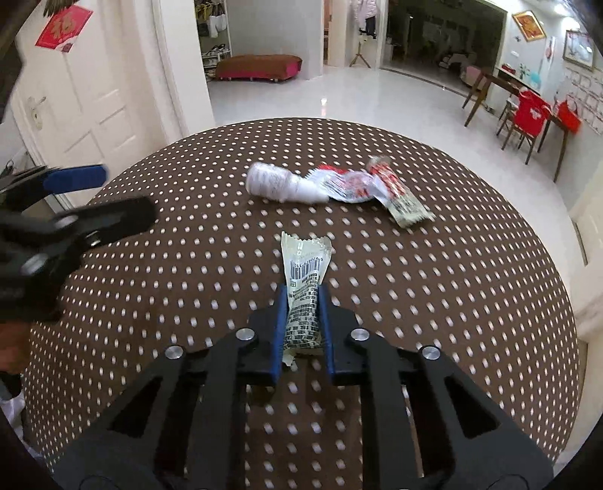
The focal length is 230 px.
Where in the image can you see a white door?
(87, 112)

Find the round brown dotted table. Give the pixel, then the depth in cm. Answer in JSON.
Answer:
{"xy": [470, 301], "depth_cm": 11.6}

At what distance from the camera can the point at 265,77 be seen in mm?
2484

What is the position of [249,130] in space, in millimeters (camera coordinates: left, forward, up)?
(62, 251, 123)

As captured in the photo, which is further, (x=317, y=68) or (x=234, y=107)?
(x=317, y=68)

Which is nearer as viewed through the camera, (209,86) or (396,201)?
(396,201)

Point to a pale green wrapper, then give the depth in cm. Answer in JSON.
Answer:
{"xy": [306, 274], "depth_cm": 12.2}

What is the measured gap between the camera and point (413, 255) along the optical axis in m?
0.140

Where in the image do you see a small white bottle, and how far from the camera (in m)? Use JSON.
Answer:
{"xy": [280, 184], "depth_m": 0.159}

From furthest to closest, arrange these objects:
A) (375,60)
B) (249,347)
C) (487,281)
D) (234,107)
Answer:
(375,60) → (234,107) → (487,281) → (249,347)

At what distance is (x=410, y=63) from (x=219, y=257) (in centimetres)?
548.3

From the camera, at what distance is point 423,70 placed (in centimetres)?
332.1

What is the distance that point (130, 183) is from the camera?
20.8 cm

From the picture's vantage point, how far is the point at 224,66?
256.0 cm

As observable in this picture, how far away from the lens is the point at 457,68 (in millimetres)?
3186

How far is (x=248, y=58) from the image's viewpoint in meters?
2.382

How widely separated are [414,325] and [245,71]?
11.106 ft

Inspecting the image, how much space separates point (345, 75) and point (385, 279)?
360.7cm

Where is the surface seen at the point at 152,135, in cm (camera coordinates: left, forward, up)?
(109.0, 132.4, 71.8)

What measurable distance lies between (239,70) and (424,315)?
11.367ft

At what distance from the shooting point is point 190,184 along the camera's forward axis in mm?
193
